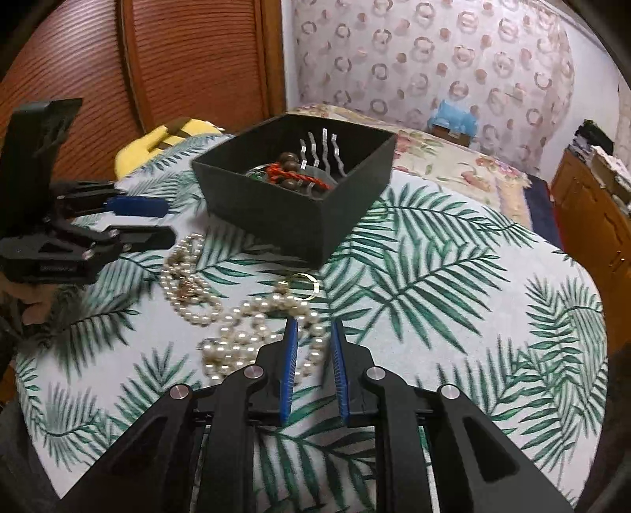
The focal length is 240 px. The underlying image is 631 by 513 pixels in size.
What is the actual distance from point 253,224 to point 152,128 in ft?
2.872

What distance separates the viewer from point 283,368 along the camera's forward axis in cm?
8.2

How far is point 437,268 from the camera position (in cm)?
16.0

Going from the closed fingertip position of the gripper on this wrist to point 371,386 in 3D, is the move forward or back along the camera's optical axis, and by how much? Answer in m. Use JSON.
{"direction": "back", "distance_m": 0.056}

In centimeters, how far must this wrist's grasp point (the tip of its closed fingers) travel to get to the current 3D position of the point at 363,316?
3.1

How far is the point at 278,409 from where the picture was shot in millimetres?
64

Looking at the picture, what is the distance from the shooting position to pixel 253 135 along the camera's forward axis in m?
0.207

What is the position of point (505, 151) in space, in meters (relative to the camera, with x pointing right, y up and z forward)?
(1.485, 0.892, 1.289)

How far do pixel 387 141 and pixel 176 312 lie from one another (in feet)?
0.652

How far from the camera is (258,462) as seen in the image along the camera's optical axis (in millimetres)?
90

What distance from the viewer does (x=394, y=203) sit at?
0.207 m

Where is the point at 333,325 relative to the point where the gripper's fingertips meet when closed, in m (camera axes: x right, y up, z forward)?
(0.008, 0.007, -0.012)

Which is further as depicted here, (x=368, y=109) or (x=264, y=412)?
(x=368, y=109)

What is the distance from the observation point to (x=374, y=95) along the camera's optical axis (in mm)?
1584

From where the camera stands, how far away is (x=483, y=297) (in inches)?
5.59

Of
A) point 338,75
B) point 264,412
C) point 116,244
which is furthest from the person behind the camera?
point 338,75

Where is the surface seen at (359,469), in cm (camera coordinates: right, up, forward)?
(2.2, -9.9, 8.6)

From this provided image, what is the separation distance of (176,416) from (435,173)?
0.986 metres

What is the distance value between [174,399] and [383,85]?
7.016ft

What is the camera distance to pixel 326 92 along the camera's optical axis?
1747 mm

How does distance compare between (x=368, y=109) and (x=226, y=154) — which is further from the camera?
(x=368, y=109)

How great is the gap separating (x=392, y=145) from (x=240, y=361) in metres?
0.194

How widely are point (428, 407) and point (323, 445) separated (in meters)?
0.061

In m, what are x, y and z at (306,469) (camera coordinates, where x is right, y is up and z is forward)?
(-0.004, -0.099, 0.088)

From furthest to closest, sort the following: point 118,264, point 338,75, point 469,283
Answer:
point 338,75, point 118,264, point 469,283

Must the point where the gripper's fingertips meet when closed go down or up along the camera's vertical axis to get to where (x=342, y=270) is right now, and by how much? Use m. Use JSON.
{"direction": "up", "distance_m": 0.034}

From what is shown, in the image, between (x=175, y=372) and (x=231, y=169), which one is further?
(x=231, y=169)
